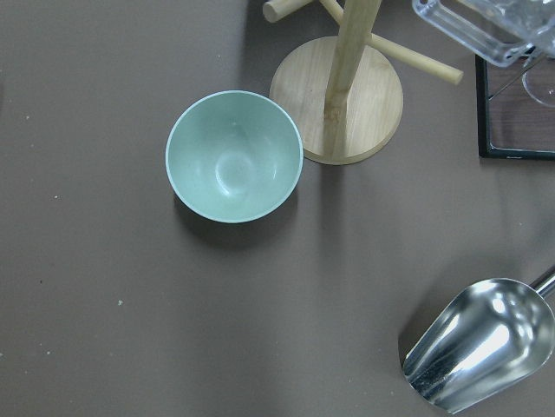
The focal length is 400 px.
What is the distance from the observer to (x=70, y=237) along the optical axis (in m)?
0.438

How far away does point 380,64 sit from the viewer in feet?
1.504

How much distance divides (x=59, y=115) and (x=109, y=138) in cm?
6.7

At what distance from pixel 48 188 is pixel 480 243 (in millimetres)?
479

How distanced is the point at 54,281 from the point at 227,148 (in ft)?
0.770

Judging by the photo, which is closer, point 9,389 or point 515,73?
point 9,389

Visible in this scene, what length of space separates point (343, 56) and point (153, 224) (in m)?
0.262

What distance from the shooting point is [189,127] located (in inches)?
16.14

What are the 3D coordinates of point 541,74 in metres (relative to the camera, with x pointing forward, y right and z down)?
(0.459, 0.302, -0.153)

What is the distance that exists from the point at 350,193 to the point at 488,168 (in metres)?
0.156

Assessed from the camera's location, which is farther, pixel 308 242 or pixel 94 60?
pixel 94 60

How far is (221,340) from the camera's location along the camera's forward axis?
41.7 cm

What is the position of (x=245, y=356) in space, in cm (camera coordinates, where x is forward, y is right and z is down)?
(41.4, -3.4, 15.4)

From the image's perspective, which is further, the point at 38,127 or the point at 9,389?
the point at 38,127

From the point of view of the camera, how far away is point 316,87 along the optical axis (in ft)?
1.491

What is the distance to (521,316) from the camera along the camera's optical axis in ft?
1.278

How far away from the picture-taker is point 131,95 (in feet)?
1.532

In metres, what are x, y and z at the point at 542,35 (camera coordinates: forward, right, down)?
(0.178, 0.118, -0.077)

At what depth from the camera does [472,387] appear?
1.274ft

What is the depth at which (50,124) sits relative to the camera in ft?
1.514

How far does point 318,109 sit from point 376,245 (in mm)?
164
